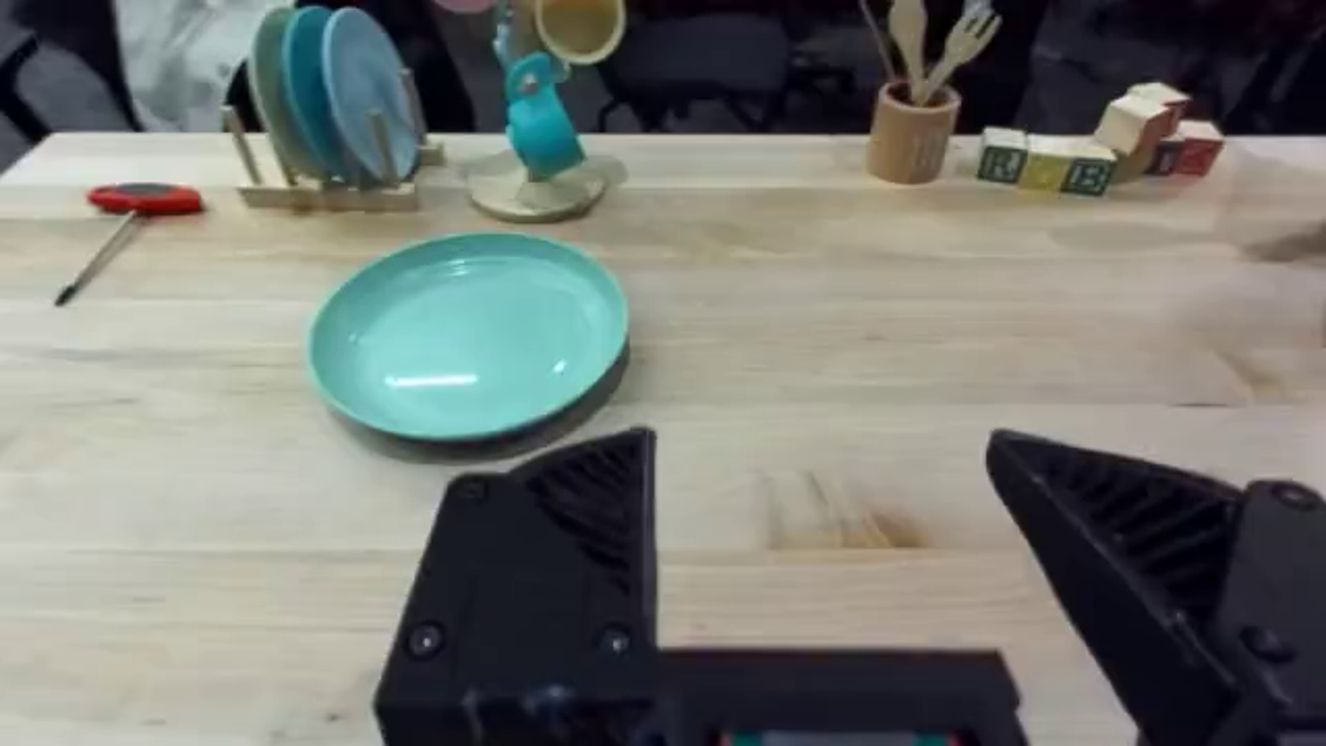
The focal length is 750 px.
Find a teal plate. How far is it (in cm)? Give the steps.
Pixel: (469, 334)
Opposite edges: (307, 343), (628, 343)
Span in the image = 628 - 307 = 321 px
Actual span ≈ 17.6 cm
Distance from the camera = focal length * actual span / span in the image = 750 * 17.6 / 321 = 41.1 cm
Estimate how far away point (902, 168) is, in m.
0.578
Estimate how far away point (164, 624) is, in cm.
32.1
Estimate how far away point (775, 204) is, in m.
0.563
